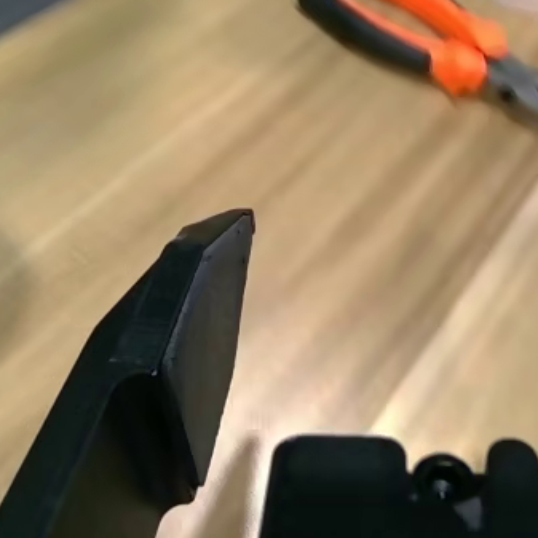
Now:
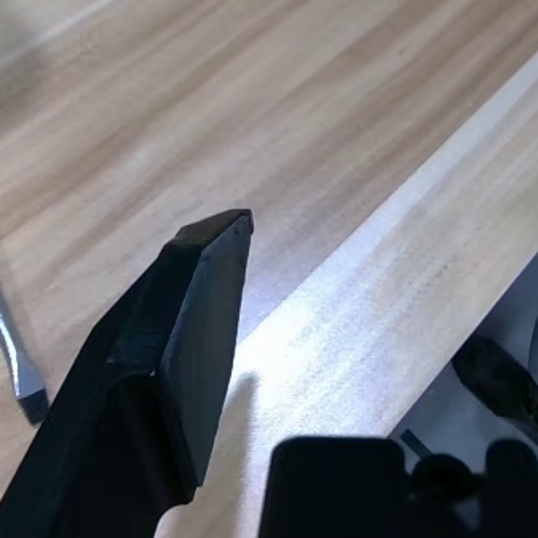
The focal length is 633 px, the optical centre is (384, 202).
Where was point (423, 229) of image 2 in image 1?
[441, 417]
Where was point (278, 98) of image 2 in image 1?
[277, 290]
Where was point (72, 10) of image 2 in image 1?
[57, 218]
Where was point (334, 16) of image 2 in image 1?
[322, 193]
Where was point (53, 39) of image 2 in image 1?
[39, 253]
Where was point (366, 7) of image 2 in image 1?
[352, 179]
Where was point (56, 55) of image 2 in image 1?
[44, 270]
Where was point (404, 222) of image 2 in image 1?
[421, 412]
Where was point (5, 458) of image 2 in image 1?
out of view
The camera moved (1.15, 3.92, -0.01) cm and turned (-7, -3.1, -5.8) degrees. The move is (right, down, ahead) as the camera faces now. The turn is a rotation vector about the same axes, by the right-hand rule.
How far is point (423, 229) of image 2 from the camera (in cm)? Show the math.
Same point in image 1: (441, 417)
Lens distortion: small
With the camera's turn undone = (441, 417) rotated by (7, 3.1, 5.8) degrees = (456, 341)
Shift in y = 341 - 229 = 112 px
Pixels from centre = 341 - 202 = 139 px
Depth = (focal length · move down - pixels from centre · move ahead) / shift = (633 · 3.92 - 139 · (-0.01)) / 112 = (2481.36 - (-1.39)) / 112 = 2482.75 / 112 = 22.2 cm
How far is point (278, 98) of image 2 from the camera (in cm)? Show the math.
Same point in image 1: (277, 290)
Lens distortion: small
With the camera's turn undone = (277, 290) rotated by (7, 3.1, 5.8) degrees = (308, 203)
Shift in y = 203 - 98 = 105 px
Pixels from centre = 203 - 202 = 1 px
Depth = (focal length · move down - pixels from centre · move ahead) / shift = (633 · 3.92 - 1 · (-0.01)) / 105 = (2481.36 - (-0.01)) / 105 = 2481.37 / 105 = 23.6 cm
